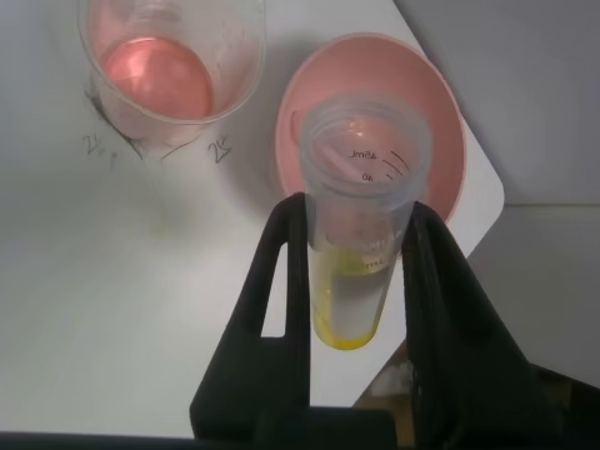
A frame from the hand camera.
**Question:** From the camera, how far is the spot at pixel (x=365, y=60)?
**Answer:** 27.8 cm.

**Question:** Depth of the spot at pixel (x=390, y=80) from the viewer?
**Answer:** 29.7 cm or so.

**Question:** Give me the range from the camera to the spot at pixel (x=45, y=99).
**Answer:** The depth is 25.2 cm.

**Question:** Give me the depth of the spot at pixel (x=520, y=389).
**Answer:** Depth: 6.8 cm.

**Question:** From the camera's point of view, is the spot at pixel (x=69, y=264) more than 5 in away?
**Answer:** yes

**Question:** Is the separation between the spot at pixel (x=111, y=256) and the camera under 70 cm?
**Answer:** yes

